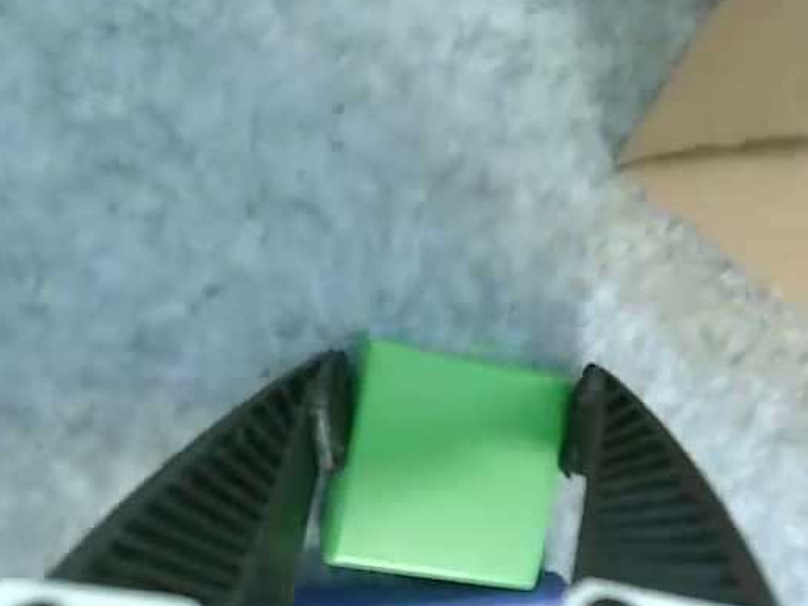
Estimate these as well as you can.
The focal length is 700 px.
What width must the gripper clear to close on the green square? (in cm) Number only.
2.9

